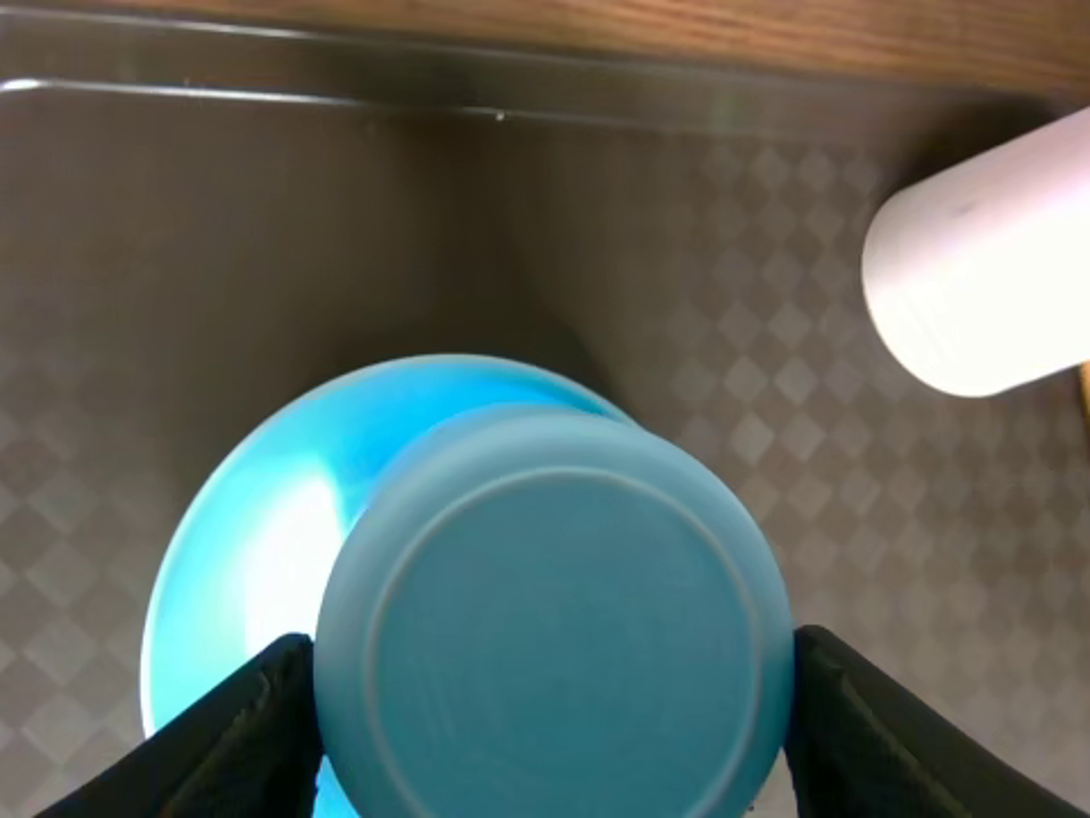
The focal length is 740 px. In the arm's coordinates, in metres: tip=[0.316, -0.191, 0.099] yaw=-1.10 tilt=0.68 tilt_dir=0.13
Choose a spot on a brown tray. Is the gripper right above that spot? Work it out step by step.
Brown tray: pixel (160, 214)
Spot straight below the gripper: (534, 671)
Gap right in the image ≈ -0.076 m
Gap up in the image ≈ 0.100 m
Image right, in the arm's axes = (cos(yaw), sin(yaw)) = (cos(-1.10), sin(-1.10)) = (0.454, -0.891)
Image up, in the arm's axes = (-sin(yaw), cos(yaw)) = (0.891, 0.454)
Move = gap right × image right + gap up × image up = -0.076 × (0.454, -0.891) + 0.100 × (0.891, 0.454) = (0.055, 0.113) m
Goal = tip + move = (0.316, -0.191) + (0.055, 0.113) = (0.371, -0.078) m
Distance to move = √(0.055² + 0.113²) = 0.126 m
Lined up (within 0.02 m)? 0.126 ≥ 0.02, so no
